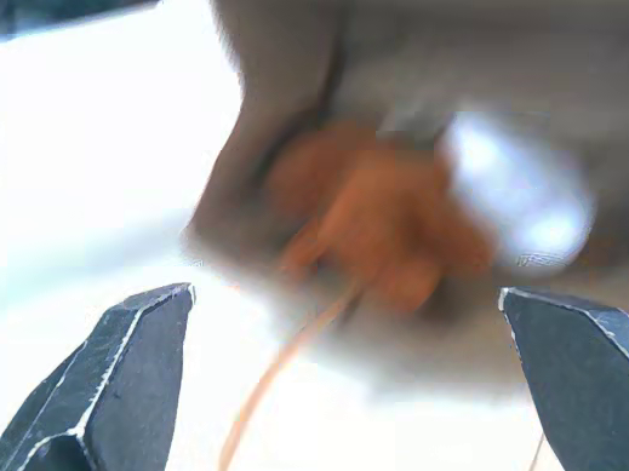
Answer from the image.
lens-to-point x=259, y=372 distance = 0.185 m
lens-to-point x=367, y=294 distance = 0.187 m
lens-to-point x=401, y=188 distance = 0.186 m
